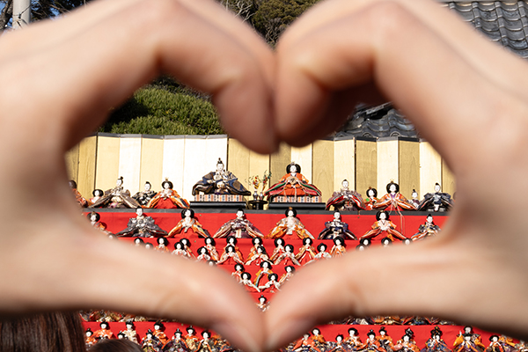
Q: What's the camera's distance to the orange kimono doll at column 383, row 227 in m? Leave out the unit.
A: 4.41
